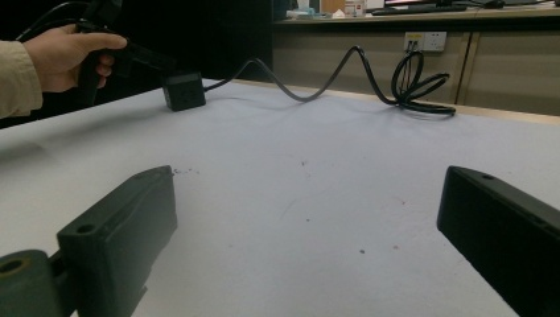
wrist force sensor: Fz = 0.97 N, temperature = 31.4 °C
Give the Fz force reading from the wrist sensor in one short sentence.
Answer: The wrist sensor's Fz reading is 0.97 N.
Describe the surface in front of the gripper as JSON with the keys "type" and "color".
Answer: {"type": "tabletop", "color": "white"}
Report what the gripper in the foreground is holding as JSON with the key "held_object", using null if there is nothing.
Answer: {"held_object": null}
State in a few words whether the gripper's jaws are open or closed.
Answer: Open, wide apart
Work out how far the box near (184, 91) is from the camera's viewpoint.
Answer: 47.7 cm
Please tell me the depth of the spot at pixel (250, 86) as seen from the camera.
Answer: 59.6 cm
